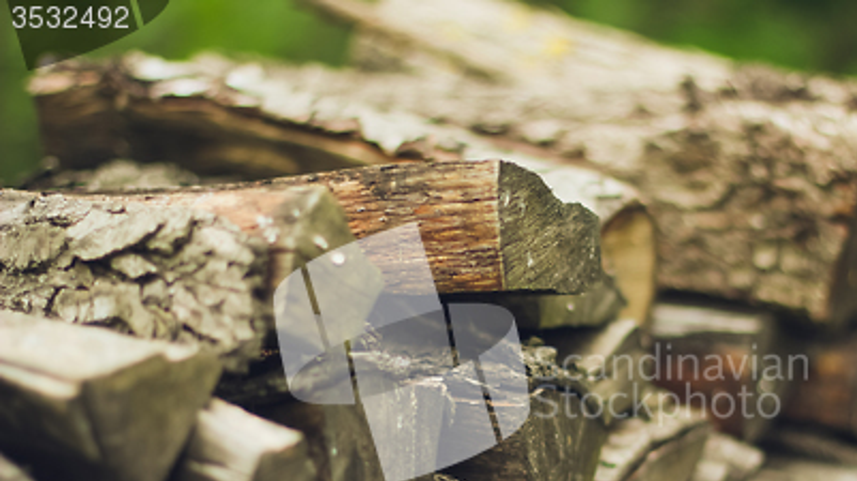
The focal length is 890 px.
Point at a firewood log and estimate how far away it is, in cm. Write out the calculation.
Location: (353, 142)
Edges: (50, 78), (652, 261)
Span in the image = √((652 − 50)² + (261 − 78)²) = 629 px
Physical span ≈ 29.1 cm
Distance from the camera = focal length × physical span / span in the image = 890 × 29.1 / 629 = 41.2 cm
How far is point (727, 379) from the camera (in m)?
0.46
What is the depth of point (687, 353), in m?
0.47
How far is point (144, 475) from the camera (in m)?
0.21
